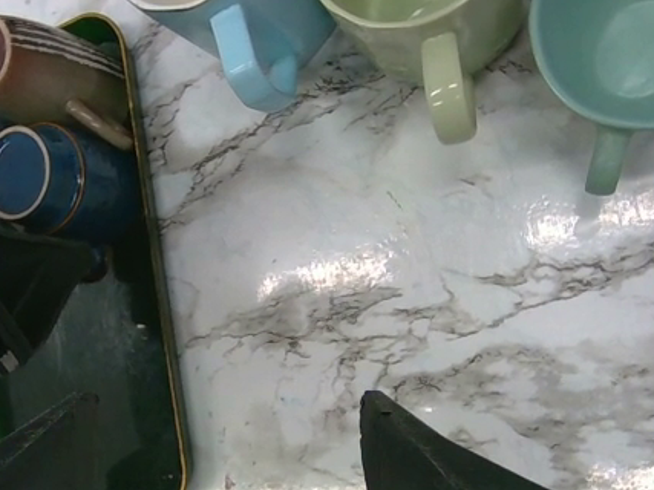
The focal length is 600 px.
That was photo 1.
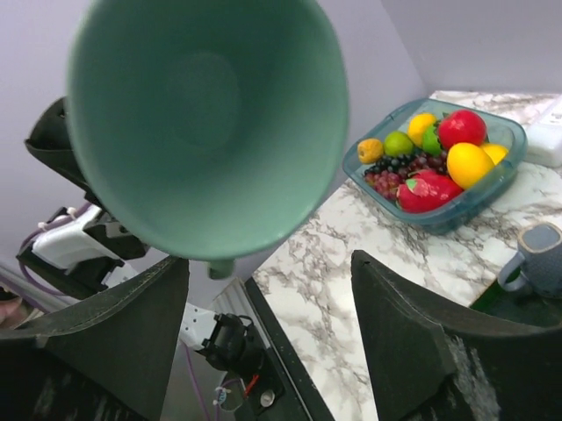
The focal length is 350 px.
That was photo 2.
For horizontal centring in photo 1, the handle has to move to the left.
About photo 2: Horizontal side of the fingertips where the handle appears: right
